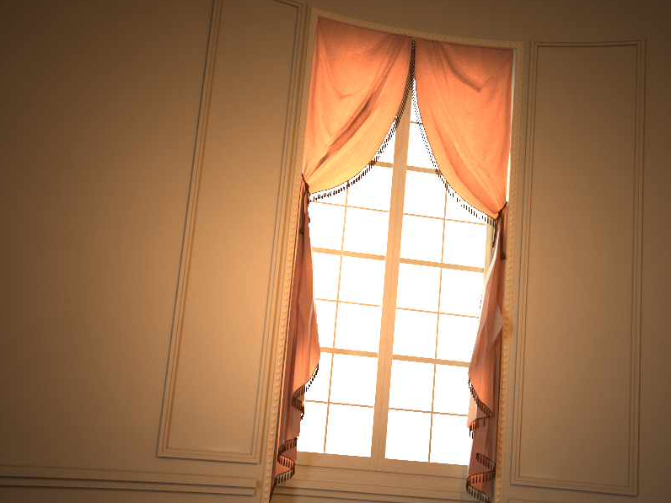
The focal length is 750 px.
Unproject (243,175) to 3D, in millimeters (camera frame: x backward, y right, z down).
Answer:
(-4395, -536, -437)

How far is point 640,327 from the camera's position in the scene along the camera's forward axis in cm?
435

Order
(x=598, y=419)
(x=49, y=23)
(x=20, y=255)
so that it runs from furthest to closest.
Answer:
1. (x=598, y=419)
2. (x=49, y=23)
3. (x=20, y=255)

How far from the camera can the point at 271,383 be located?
4.21m

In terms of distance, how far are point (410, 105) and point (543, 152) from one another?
3.02 feet

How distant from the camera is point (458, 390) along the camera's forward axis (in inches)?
182

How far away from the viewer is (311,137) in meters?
4.61

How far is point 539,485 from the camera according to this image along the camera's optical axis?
421cm

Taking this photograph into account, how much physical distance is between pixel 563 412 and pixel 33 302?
297 centimetres

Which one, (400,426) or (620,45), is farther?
(620,45)

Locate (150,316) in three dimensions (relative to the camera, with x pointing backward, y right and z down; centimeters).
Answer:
(-398, -99, 35)

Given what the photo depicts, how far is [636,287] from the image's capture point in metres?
4.40

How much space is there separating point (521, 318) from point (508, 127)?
1.24 m

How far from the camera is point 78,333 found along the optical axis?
374cm

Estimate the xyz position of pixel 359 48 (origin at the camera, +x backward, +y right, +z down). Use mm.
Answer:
(-4854, 153, -1281)

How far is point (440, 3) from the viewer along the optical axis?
16.4ft

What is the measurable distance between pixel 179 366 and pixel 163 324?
0.80ft

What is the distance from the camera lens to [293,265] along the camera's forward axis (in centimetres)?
439

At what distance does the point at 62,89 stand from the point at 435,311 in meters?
2.50

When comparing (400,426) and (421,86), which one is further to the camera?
(421,86)

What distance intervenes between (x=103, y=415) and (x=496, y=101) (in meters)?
3.07

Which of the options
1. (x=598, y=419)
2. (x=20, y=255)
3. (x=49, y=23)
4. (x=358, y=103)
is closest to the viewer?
(x=20, y=255)
